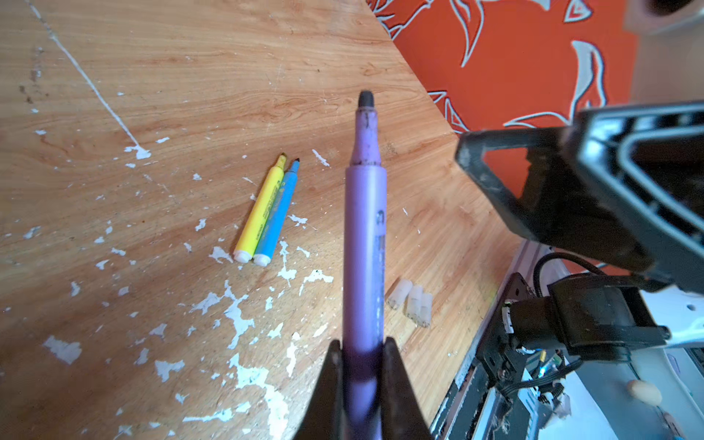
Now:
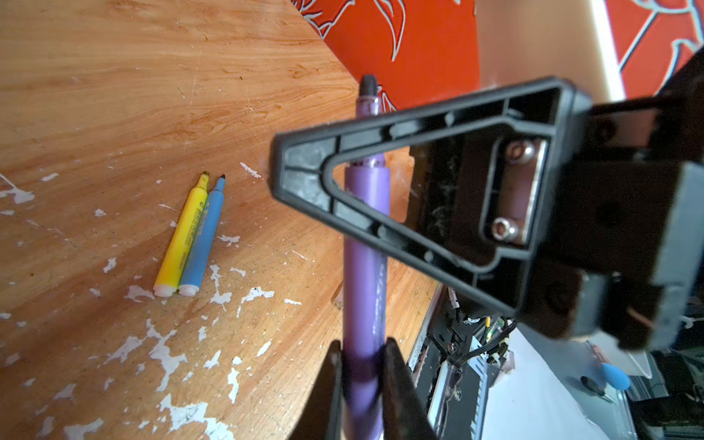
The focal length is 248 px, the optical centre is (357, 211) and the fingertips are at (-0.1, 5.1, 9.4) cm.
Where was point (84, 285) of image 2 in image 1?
[180, 238]
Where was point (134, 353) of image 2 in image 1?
[212, 308]
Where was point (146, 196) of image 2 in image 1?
[234, 168]
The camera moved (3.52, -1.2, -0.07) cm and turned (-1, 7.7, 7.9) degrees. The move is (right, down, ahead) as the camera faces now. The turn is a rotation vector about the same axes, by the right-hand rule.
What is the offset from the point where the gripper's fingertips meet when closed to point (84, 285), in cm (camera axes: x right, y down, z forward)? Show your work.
In image 1: (180, 238)
Lens distortion: small
Without the rotation = (180, 238) rotated by (1, -7.7, -7.9) degrees = (131, 266)
Shift in x = 131 - 84 = 47 px
Pixels from centre = 131 - 357 = -226 px
Depth = (focal length * move right - pixels from centre * move ahead) / shift = (248 * 3.52 - (-226) * (-0.07)) / 47 = (872.96 - 15.82) / 47 = 857.14 / 47 = 18.2 cm
Right of the camera: about -20.2 cm
Down from the camera: about 5.1 cm
From the fingertips = (right, down, depth) - fingertips = (-20.2, 5.1, 18.2) - (-0.1, 5.1, 9.4) = (-20.1, 0.0, 8.8) cm
Between the fingers? no
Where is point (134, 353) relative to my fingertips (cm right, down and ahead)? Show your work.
In image 1: (212, 308)
Lens distortion: small
Without the rotation = (212, 308) rotated by (1, -7.7, -7.9) degrees = (181, 334)
Shift in x = 181 - 134 = 47 px
Pixels from centre = 181 - 357 = -176 px
Depth = (focal length * move right - pixels from centre * move ahead) / shift = (248 * 3.52 - (-176) * (-0.07)) / 47 = (872.96 - 12.32) / 47 = 860.64 / 47 = 18.3 cm
Right of the camera: about -16.6 cm
Down from the camera: about 9.8 cm
From the fingertips = (right, down, depth) - fingertips = (-16.6, 9.8, 18.3) - (-0.1, 5.1, 9.4) = (-16.5, 4.7, 8.9) cm
Between the fingers? no
